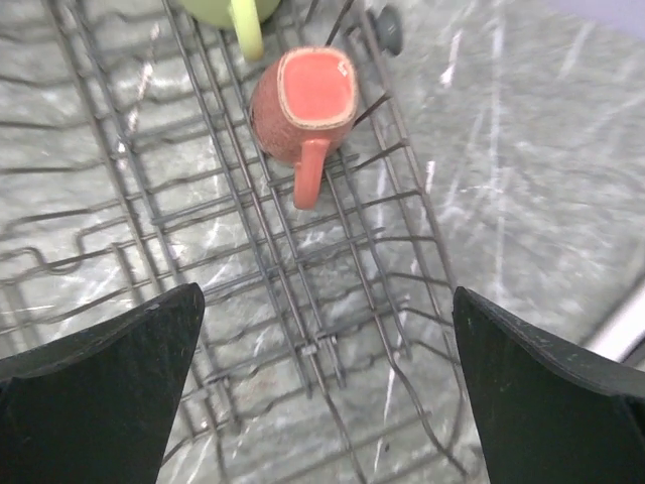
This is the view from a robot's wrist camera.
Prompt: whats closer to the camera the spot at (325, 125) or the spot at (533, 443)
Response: spot at (533, 443)

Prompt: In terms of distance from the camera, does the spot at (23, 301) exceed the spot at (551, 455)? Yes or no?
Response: Yes.

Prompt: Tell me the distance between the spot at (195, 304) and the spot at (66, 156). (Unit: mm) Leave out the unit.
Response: 215

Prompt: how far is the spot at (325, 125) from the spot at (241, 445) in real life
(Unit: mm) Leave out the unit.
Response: 237

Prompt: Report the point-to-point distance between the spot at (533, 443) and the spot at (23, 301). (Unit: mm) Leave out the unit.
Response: 318

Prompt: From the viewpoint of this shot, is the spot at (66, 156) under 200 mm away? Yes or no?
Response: No.

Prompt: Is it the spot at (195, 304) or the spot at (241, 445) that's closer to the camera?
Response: spot at (195, 304)

